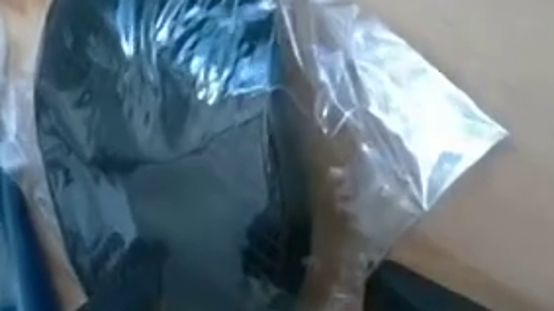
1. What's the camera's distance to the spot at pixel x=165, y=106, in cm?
12.0 centimetres.
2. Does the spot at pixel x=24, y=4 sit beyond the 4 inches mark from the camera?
Yep.
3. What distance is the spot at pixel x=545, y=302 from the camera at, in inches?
3.8 inches.
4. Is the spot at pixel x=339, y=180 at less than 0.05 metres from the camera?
Nope.
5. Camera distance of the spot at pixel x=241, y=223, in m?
0.113 metres.
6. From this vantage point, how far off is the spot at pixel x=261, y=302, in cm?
11.5 centimetres.
